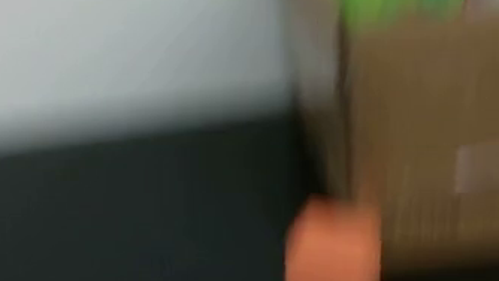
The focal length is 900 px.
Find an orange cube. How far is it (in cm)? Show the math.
Location: (330, 263)
Edge pixels: (286, 271), (380, 271)
Span in pixels = 380 − 286 = 94 px
Actual span ≈ 4.5 cm
Distance = focal length × actual span ÷ span in pixels = 900 × 4.5 ÷ 94 = 43.1 cm
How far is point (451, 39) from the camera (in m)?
0.403
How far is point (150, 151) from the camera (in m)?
0.554
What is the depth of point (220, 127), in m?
0.571
